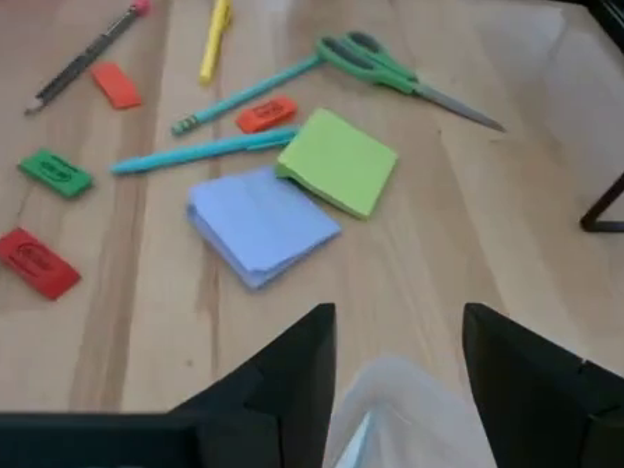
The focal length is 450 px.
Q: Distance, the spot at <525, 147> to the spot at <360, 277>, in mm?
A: 220 mm
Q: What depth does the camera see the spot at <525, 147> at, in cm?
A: 39.7 cm
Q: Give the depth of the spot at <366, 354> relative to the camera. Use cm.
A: 26.4 cm
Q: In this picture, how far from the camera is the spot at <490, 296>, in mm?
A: 298 mm
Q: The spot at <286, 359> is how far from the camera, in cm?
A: 7.5 cm
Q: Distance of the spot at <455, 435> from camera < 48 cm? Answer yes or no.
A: yes
